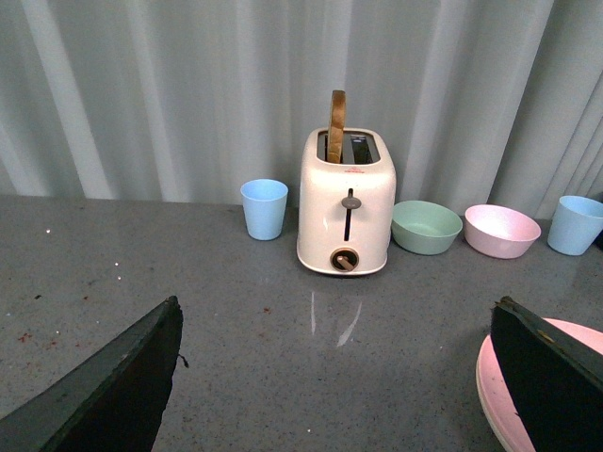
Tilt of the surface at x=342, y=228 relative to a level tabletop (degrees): 88
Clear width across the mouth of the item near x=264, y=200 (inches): 2.9
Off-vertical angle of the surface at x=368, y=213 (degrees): 1
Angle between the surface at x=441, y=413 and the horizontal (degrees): 0
